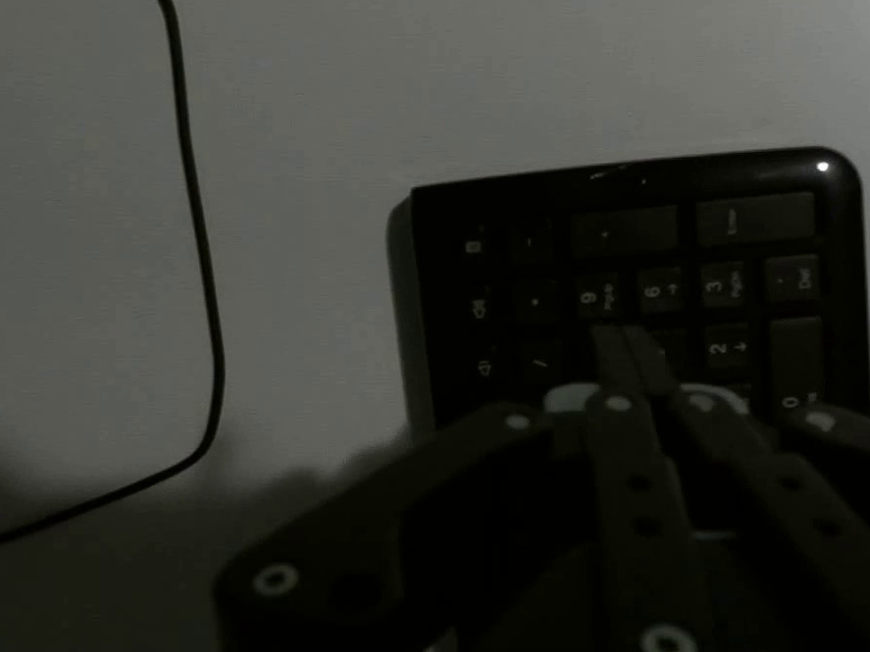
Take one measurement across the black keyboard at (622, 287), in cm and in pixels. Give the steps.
Real size ≈ 13.7 cm
Edge pixels: (418, 293), (864, 280)
Apparent size = √((864 − 418)² + (293 − 280)²) = 446 px
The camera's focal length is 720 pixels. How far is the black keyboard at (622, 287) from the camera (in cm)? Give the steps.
Depth = focal length × real size / apparent size = 720 × 13.7 / 446 = 22.1 cm
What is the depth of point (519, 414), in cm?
12.3
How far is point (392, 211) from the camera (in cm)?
25.1
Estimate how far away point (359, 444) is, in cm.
26.4
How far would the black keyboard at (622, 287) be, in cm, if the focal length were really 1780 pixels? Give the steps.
Depth = focal length × real size / apparent size = 1780 × 13.7 / 446 = 54.7 cm
